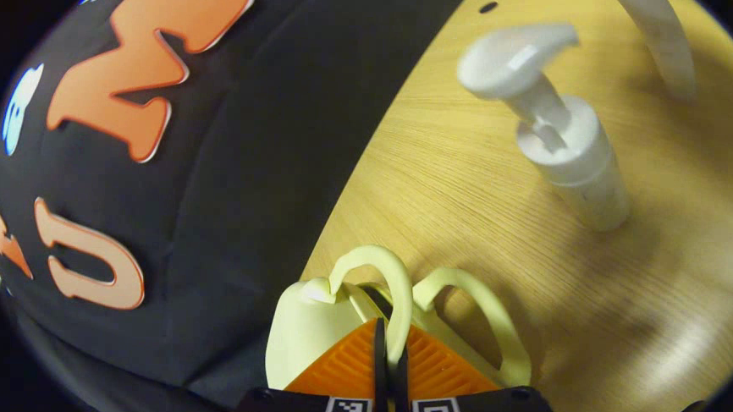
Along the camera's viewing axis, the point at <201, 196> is 17.4 in out.
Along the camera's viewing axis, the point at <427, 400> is 2.4 in out.
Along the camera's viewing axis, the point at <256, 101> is 17.1 in out.
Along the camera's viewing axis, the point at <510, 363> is 5.4 in out.
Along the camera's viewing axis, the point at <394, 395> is 2.8 in out.
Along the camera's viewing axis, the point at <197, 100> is 14.7 in out.
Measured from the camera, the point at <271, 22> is 13.4 in away.
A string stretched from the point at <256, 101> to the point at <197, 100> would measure 4.5 in.
